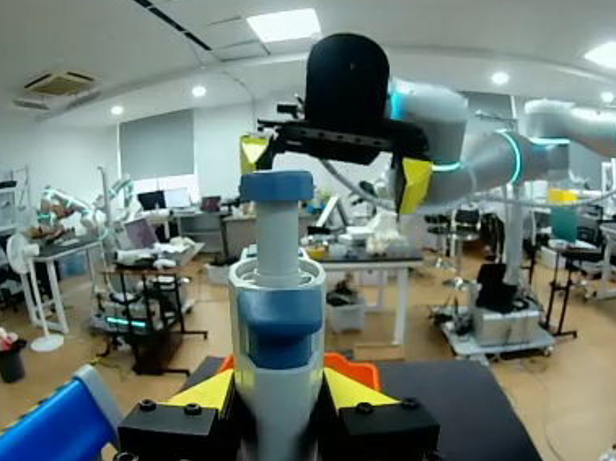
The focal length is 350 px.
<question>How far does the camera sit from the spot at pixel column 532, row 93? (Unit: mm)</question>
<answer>Approximately 4480 millimetres.</answer>
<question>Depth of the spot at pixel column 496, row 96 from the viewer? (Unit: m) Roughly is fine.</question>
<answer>Approximately 4.80 metres.</answer>
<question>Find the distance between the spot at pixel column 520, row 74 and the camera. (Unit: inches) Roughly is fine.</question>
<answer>Approximately 141 inches.</answer>
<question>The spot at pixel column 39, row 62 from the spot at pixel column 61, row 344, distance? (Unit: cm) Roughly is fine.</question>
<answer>Approximately 264 centimetres.</answer>
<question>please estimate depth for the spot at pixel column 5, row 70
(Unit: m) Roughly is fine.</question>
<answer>Approximately 2.09 metres.</answer>
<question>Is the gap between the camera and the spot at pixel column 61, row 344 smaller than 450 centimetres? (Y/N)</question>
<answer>Y.</answer>
